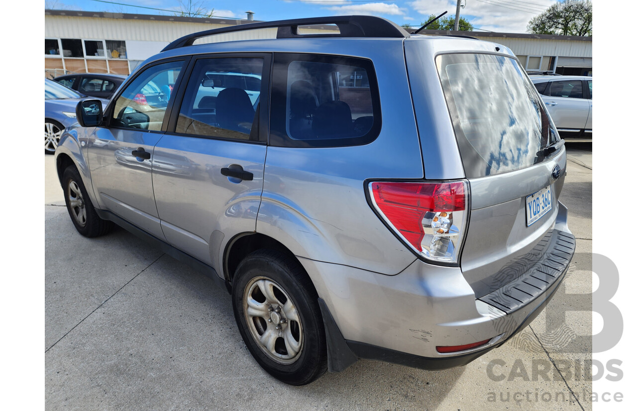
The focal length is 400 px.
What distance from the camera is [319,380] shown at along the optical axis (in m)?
2.29

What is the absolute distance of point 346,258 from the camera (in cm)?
173

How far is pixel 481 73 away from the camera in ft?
6.08

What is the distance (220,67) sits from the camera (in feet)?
8.31

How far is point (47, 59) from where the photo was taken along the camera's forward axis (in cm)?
2039

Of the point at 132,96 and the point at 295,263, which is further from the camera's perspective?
the point at 132,96

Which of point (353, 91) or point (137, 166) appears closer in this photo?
point (353, 91)

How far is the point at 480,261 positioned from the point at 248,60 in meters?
1.67

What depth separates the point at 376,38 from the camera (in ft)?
5.85

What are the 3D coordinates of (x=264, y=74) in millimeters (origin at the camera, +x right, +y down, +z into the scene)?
(-301, -720, 2188)

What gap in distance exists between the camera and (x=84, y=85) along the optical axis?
10.8 m

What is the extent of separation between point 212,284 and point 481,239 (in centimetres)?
236

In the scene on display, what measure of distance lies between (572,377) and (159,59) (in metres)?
3.49

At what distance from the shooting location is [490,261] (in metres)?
1.74

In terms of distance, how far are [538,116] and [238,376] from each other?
224 cm

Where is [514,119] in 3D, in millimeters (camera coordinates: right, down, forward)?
(959, -421, 1935)

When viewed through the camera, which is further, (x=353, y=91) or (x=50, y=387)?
(x=50, y=387)

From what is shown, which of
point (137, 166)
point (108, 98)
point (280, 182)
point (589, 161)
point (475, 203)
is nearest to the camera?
point (475, 203)

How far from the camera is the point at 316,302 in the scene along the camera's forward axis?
1932mm

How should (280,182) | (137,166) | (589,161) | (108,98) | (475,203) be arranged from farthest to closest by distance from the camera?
(108,98), (589,161), (137,166), (280,182), (475,203)

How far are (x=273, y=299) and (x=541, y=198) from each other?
1.50 meters

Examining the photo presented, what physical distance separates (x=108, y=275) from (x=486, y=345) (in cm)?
306

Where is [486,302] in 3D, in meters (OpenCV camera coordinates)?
(0.72, 0.42, 1.71)
